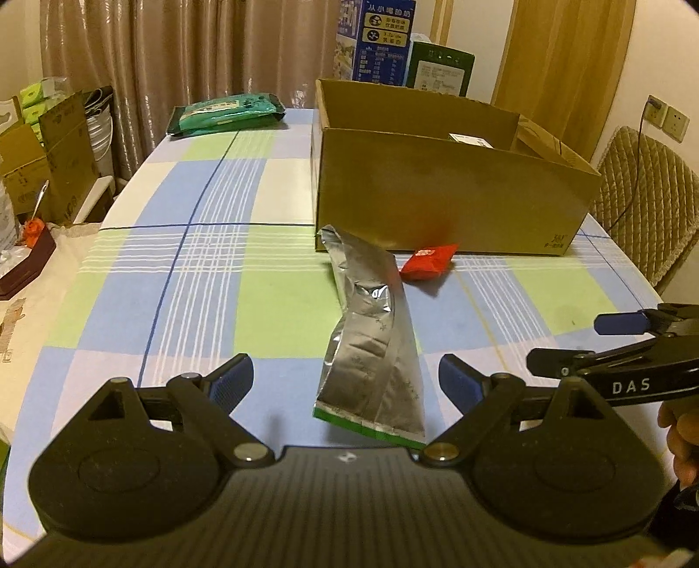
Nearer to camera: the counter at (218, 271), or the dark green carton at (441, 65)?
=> counter
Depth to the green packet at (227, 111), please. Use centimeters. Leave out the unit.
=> 49.5
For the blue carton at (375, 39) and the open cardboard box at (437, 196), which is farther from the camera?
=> blue carton
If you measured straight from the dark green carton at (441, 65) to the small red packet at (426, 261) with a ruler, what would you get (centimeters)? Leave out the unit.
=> 39.1
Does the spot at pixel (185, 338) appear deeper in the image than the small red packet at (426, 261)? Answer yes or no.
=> no
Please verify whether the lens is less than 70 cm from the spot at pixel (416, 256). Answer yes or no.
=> yes
